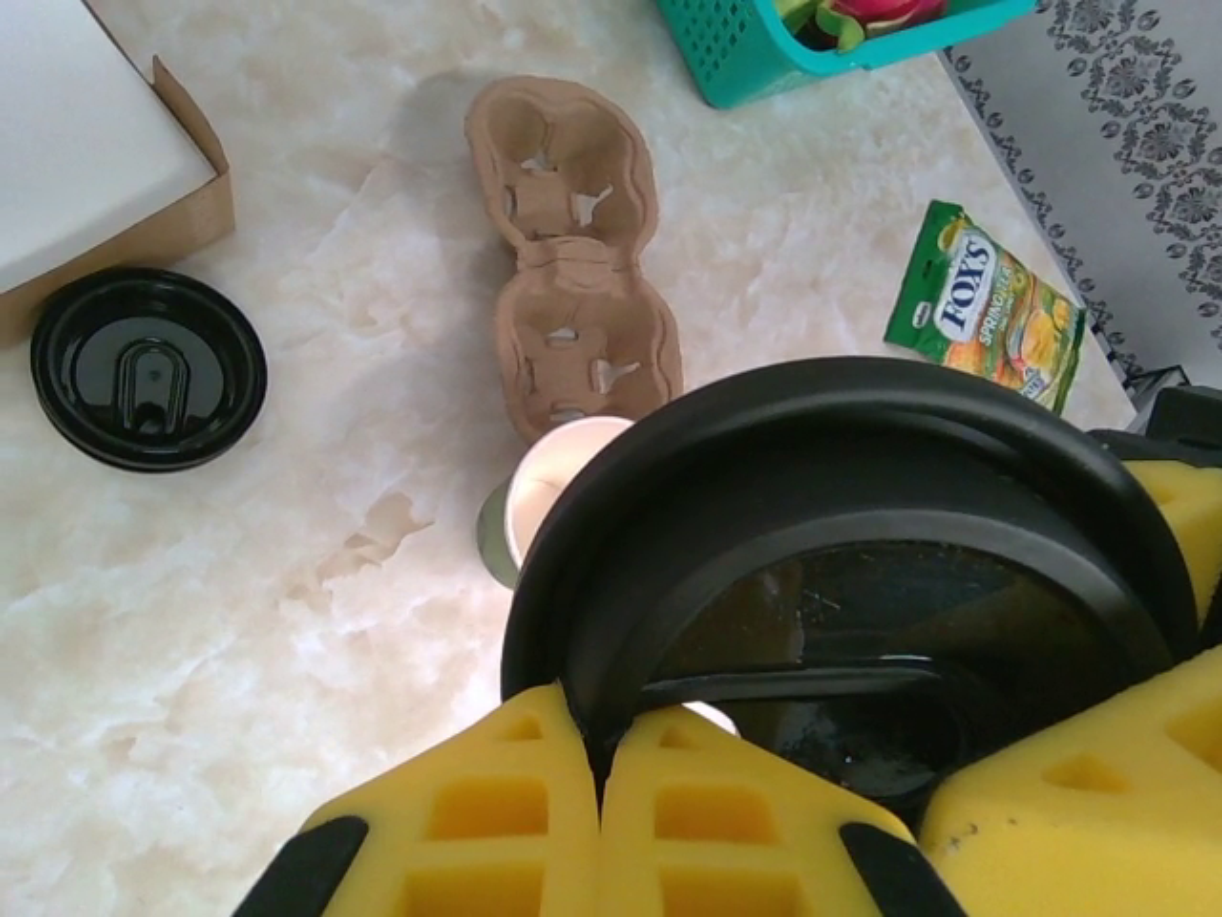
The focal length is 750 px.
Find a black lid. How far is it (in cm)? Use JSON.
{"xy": [146, 362], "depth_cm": 33.5}
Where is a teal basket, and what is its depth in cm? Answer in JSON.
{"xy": [739, 52], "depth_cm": 45.5}
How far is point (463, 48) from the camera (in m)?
0.447
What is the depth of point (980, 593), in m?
0.090
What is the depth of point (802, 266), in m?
0.527
